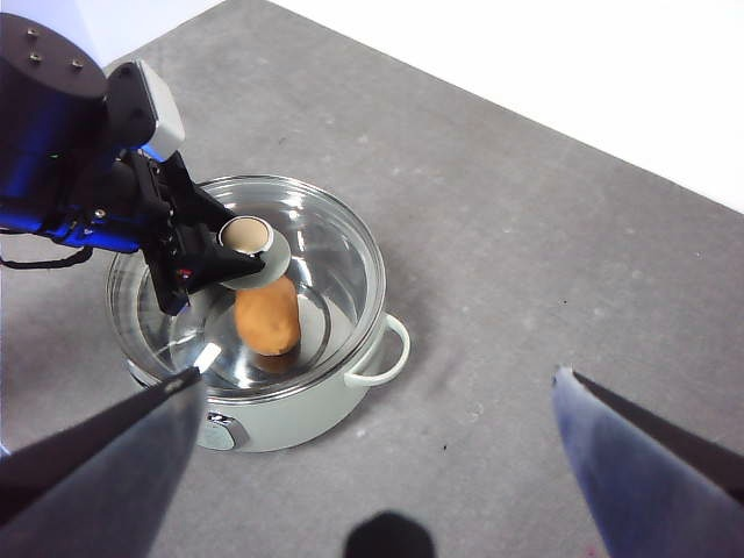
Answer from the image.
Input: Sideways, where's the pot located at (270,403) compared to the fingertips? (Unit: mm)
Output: left by 87 millimeters
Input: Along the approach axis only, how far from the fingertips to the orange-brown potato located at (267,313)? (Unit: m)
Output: around 0.330 meters
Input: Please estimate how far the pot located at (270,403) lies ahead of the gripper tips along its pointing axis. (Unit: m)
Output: around 0.234 meters
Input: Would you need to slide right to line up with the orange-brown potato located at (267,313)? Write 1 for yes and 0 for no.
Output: 0
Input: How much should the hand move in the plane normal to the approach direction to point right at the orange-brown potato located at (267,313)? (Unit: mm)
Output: left by 105 millimeters and down by 136 millimeters
